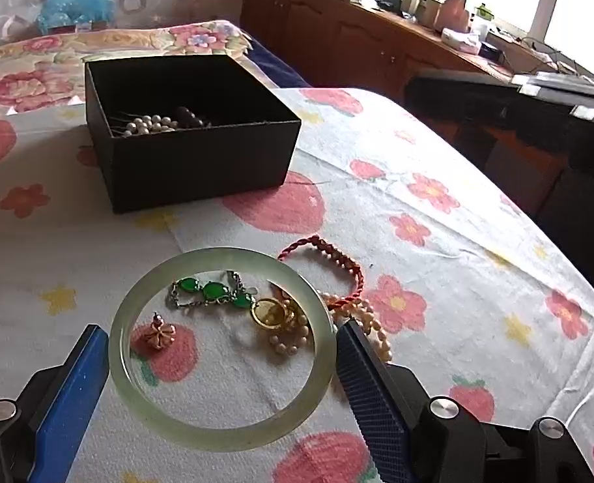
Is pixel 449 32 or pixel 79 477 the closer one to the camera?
pixel 79 477

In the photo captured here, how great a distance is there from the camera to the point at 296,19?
1788 millimetres

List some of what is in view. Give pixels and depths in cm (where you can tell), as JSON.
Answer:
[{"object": "red cord bracelet", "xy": [329, 254]}, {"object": "pale green jade bangle", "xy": [159, 420]}, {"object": "black box", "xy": [192, 169], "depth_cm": 23.8}, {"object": "gold ring", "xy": [268, 313]}, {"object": "wooden cabinet", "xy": [355, 38], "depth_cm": 155.1}, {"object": "small copper charm", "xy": [159, 336], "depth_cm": 18.0}]

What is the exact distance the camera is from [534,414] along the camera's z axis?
0.21 metres

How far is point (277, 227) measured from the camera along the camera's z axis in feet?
0.87

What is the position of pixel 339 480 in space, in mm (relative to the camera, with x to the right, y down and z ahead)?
(23, 106, 157)

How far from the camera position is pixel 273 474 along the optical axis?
15.2 cm

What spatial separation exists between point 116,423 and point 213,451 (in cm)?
7.4

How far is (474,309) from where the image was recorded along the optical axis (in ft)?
0.86

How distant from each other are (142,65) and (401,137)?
281 mm

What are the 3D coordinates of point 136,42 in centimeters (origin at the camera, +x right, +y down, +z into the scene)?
(-52.0, -67.7, 115.5)

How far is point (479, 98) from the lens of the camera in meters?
0.12

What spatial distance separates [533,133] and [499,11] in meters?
1.95

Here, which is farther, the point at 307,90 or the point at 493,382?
the point at 307,90

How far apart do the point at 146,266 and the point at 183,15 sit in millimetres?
2148

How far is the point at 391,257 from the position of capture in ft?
0.90

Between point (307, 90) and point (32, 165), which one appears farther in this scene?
point (307, 90)

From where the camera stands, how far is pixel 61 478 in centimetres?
6.4
